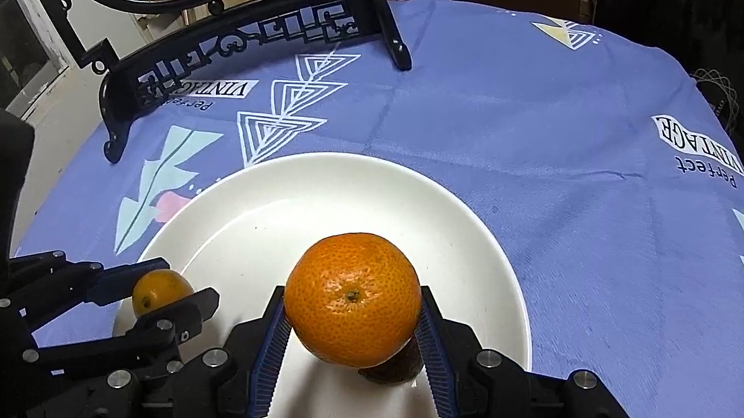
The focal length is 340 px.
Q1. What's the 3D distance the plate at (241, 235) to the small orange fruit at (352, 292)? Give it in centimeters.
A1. 16.1

